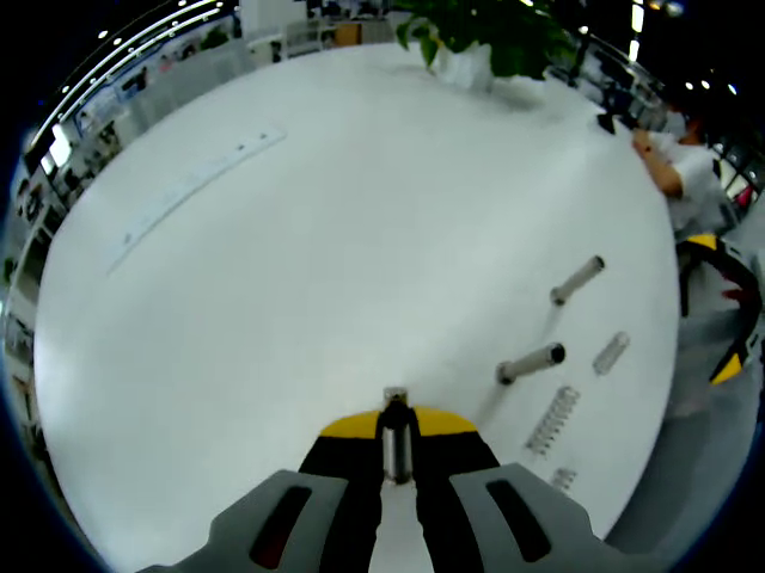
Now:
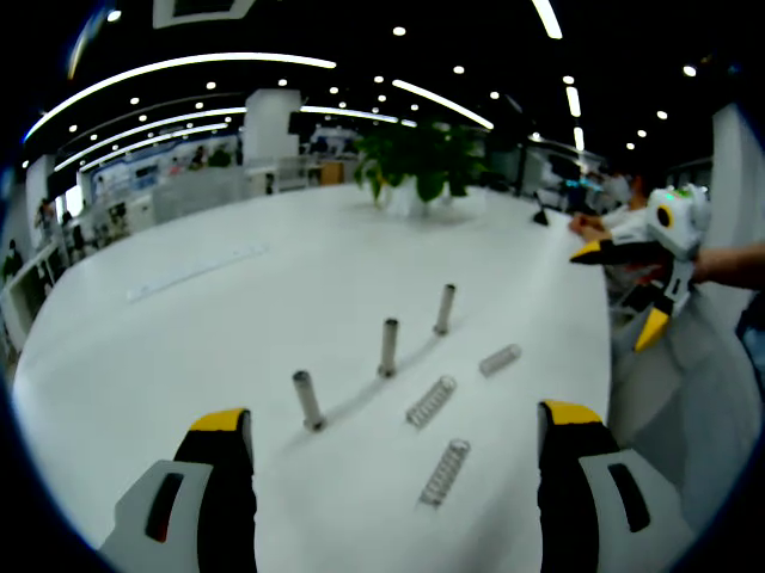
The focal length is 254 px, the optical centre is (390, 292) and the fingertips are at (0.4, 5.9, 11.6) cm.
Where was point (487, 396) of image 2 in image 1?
[606, 407]
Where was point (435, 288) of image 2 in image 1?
[522, 216]
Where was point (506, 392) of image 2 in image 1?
[622, 401]
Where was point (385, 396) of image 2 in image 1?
[508, 413]
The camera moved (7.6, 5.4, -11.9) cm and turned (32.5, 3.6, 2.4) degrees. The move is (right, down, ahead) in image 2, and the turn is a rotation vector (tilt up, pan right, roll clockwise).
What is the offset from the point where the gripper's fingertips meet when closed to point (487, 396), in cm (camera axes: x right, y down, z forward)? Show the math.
Match in image 1: (606, 407)
Lens distortion: too large to triangulate
Depth ~ 20.2 cm
Right of the camera ~ 8.7 cm
Down from the camera ~ 9.3 cm
Offset = (right, down, depth) - fingertips = (8.7, 9.3, 20.2) - (0.4, 5.9, 11.6) = (8.3, 3.4, 8.6) cm
Would the fingertips close on that exact spot? no
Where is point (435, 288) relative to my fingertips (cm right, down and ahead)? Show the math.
Match in image 1: (522, 216)
Lens distortion: too large to triangulate
Depth ~ 36.2 cm
Right of the camera = (x - centre x) * depth / focal length = (435 - 390) * 36.2 / 254 = 6.4 cm
Down from the camera = (y - centre y) * depth / focal length = (288 - 292) * 36.2 / 254 = -0.6 cm
Offset = (right, down, depth) - fingertips = (6.4, -0.6, 36.2) - (0.4, 5.9, 11.6) = (6.0, -6.5, 24.6) cm
Would the fingertips close on that exact spot? no
